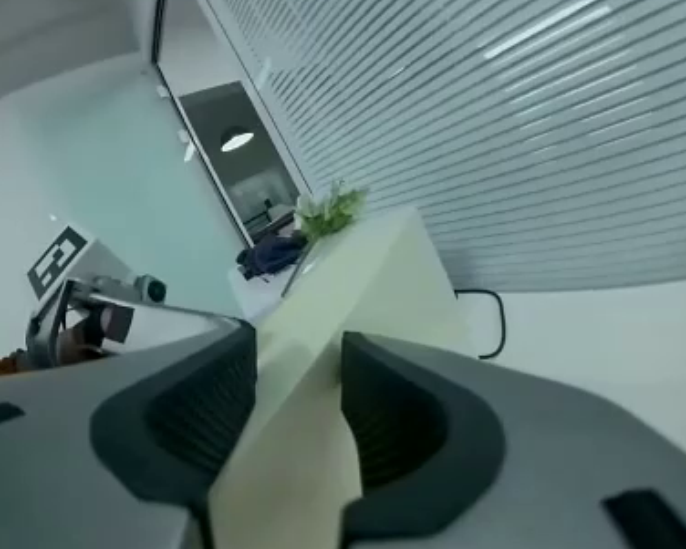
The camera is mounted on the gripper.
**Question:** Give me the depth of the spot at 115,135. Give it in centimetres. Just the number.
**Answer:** 113.6

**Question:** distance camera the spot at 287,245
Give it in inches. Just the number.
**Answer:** 19.9

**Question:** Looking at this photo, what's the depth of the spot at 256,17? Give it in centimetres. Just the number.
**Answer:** 53.3

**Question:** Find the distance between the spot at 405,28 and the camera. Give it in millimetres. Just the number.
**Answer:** 373

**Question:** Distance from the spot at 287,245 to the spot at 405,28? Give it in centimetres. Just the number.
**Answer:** 46.8

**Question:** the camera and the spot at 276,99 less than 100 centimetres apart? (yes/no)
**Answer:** yes

